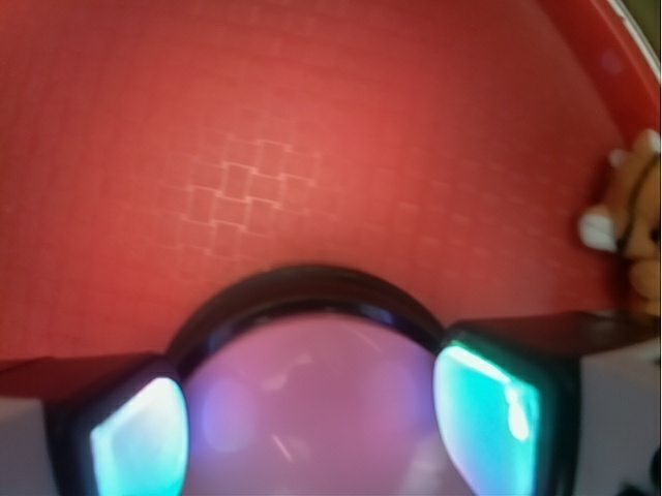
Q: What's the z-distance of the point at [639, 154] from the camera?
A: 8.7 centimeters.
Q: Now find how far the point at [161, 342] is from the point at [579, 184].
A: 13.4 centimeters.
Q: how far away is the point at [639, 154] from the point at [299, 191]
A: 9.8 centimeters.
